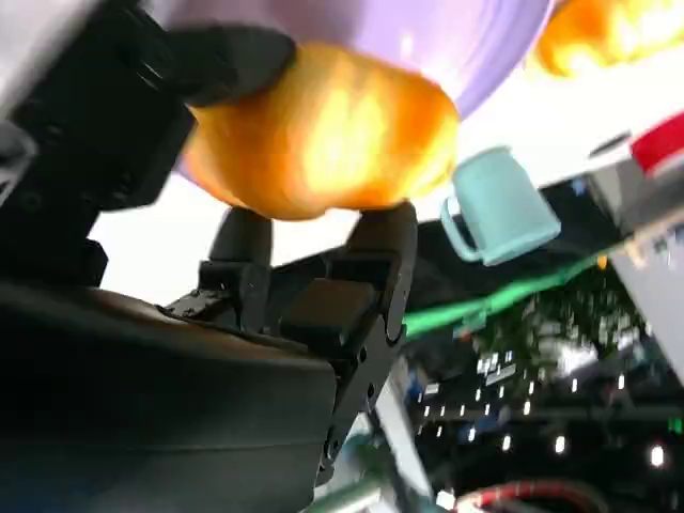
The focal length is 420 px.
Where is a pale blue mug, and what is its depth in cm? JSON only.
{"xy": [497, 208], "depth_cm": 39.3}
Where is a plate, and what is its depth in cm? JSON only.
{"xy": [450, 32], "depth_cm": 21.9}
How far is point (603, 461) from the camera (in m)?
4.246
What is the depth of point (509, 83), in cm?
29.7
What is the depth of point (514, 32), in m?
0.216
